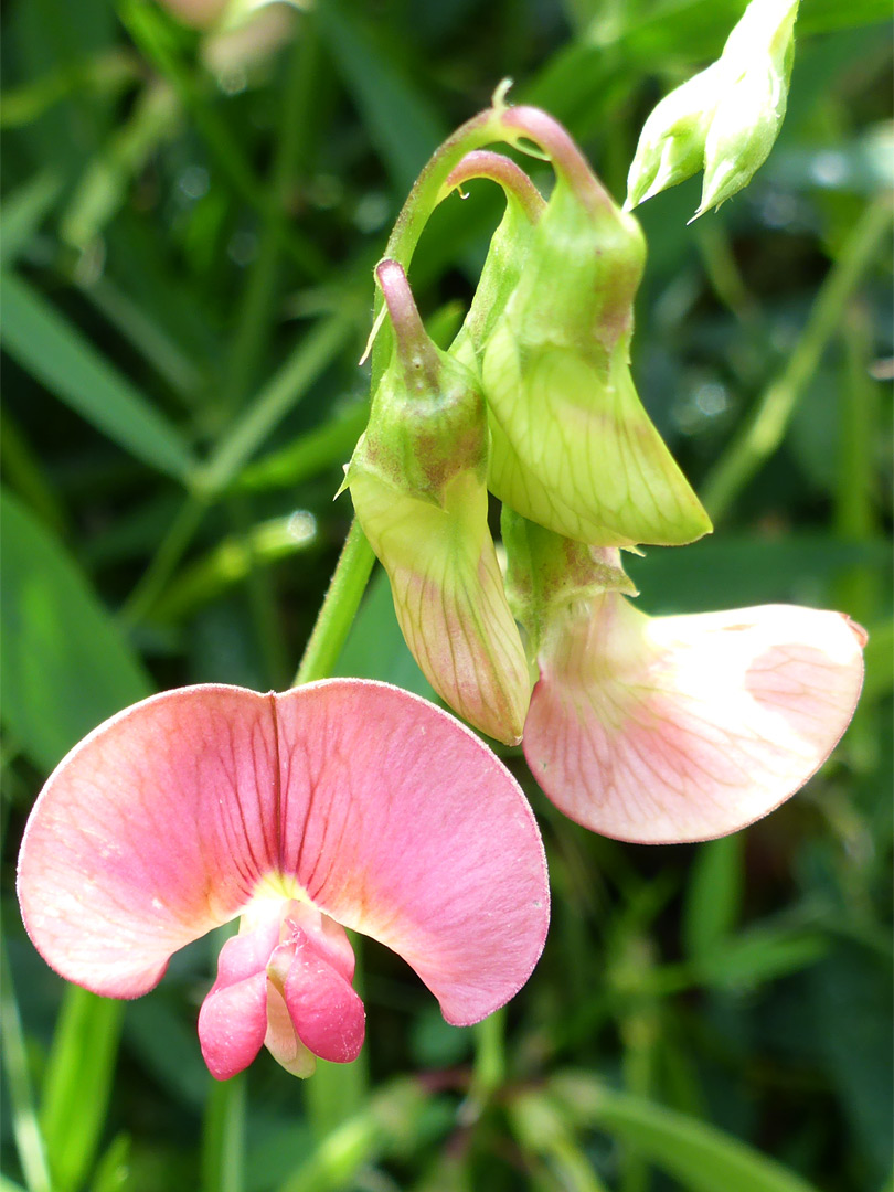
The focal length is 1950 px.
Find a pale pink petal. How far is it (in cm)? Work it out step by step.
Location: (287, 837)
Edges: (27, 830), (541, 848)
Apparent span = √((541 - 27)² + (848 - 830)²) = 514 px
Real span ≈ 2.0 cm
Distance = focal length × real span / apparent span = 1950 × 2.0 / 514 = 7.6 cm
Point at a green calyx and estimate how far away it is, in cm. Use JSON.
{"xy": [421, 408], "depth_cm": 7.4}
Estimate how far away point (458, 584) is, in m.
0.08
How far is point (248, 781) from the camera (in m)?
0.08
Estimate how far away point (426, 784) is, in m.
0.07
